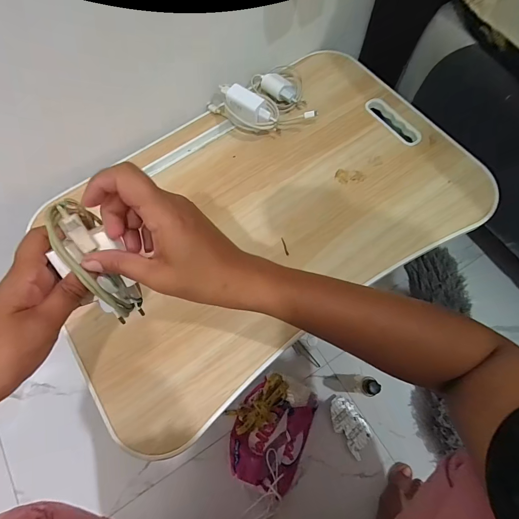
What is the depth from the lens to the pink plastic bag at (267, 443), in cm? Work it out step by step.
Edge pixels: (286, 377), (252, 486)
Actual span across the line of sight ~ 19.9 cm
Span in the image = sqrt((286 - 252)**2 + (486 - 377)**2) = 114 px
Focal length ~ 310 px
Distance from the camera = focal length * actual span / span in the image = 310 * 19.9 / 114 = 54.1 cm
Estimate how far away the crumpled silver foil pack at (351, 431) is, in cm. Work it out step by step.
Edge pixels: (331, 400), (366, 446)
Actual span across the line of sight ~ 10.3 cm
Span in the image = sqrt((366 - 331)**2 + (446 - 400)**2) = 58 px
Distance from the camera = focal length * actual span / span in the image = 310 * 10.3 / 58 = 55.1 cm
